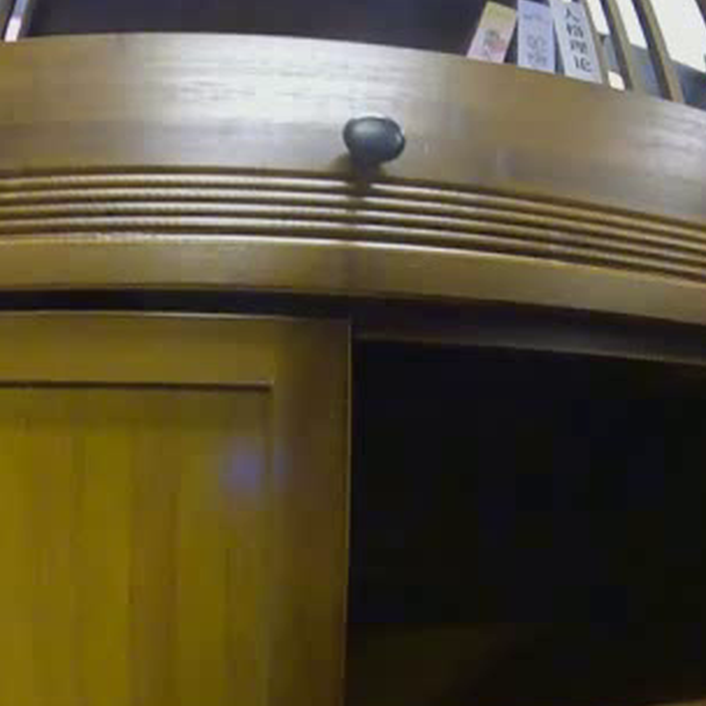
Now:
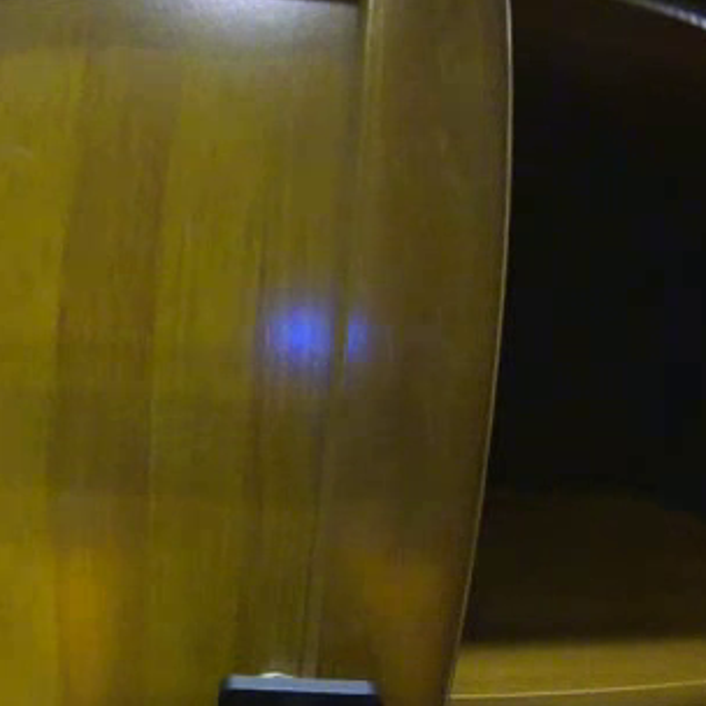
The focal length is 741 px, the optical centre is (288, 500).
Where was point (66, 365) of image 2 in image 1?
[133, 599]
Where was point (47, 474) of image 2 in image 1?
[126, 652]
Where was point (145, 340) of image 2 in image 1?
[171, 585]
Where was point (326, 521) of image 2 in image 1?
[269, 668]
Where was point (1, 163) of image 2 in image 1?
[90, 497]
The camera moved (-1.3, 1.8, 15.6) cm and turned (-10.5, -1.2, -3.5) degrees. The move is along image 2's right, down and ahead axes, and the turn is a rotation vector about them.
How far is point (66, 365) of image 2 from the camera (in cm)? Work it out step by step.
Same point in image 1: (133, 599)
Lens distortion: too large to triangulate
Depth by eye ≈ 14.2 cm
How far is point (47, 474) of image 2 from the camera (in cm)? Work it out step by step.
Same point in image 1: (126, 652)
Lens distortion: too large to triangulate
Depth by eye ≈ 14.8 cm
